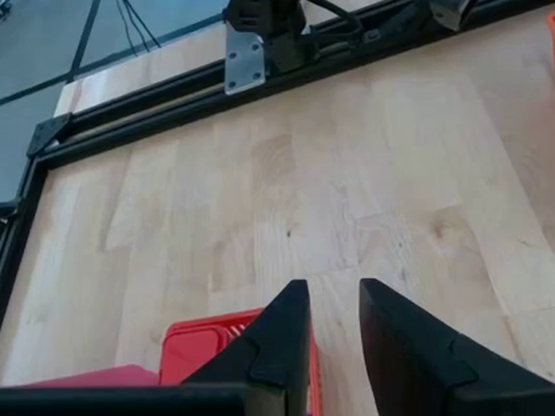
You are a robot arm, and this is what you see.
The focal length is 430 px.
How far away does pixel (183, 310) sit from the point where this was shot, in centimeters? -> 39.8 cm
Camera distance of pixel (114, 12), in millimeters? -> 2785 mm
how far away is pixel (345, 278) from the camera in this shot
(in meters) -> 0.357 m
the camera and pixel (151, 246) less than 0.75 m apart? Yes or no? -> yes
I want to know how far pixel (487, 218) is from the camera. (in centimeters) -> 34.0 cm
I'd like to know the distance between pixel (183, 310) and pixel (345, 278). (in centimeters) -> 15.3 cm
